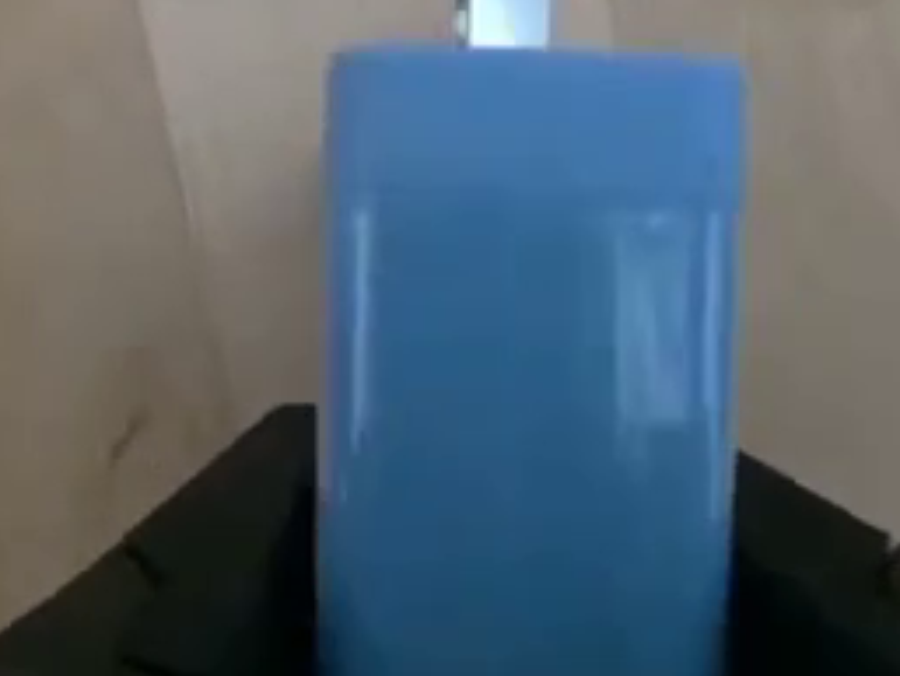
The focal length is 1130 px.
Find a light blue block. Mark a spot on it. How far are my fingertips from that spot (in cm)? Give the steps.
Where the fingertips would meet: pixel (464, 441), depth ≈ 10.9 cm
Light blue block: pixel (530, 166), depth ≈ 7.2 cm
Ahead = object depth - fingertip depth = 7.2 - 10.9 = -3.7 cm
Right of the fingertips ≈ 0.1 cm
Down from the fingertips ≈ -2.4 cm
Distance = √(ahead² + right² + down²) = √((-3.7)² + 0.1² + (-2.4)²) = 4.4 cm
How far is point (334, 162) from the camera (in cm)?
7.4
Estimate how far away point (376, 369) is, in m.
0.072
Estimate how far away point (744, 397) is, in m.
0.114
